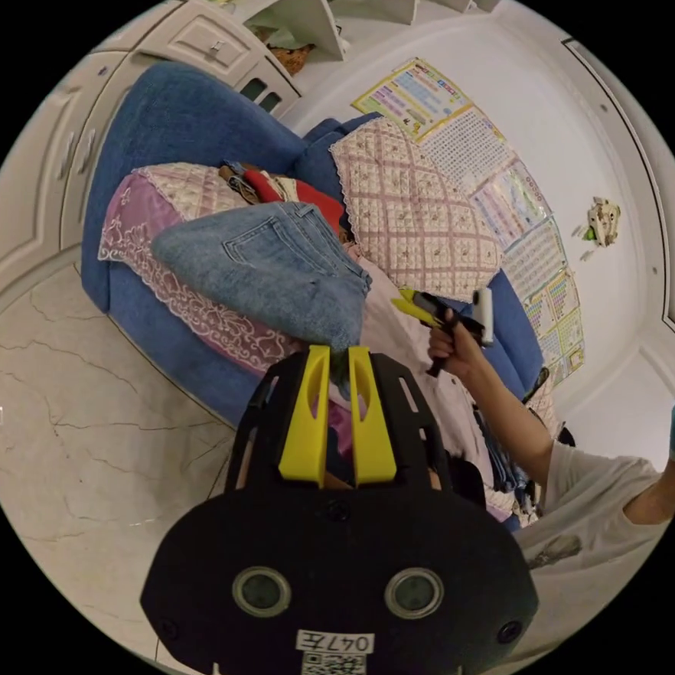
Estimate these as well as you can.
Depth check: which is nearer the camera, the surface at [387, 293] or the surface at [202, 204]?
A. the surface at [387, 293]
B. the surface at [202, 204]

B. the surface at [202, 204]

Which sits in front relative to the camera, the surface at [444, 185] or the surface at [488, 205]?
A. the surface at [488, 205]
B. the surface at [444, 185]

B. the surface at [444, 185]

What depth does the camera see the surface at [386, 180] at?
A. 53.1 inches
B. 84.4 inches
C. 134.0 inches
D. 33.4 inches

D. 33.4 inches

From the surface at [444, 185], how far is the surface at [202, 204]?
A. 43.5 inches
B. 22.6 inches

A. 43.5 inches

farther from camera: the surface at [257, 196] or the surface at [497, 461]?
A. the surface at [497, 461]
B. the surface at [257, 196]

A. the surface at [497, 461]

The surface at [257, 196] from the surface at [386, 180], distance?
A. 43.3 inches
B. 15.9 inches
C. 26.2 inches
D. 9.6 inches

C. 26.2 inches

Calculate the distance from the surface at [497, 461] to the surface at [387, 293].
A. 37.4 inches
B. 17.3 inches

A. 37.4 inches

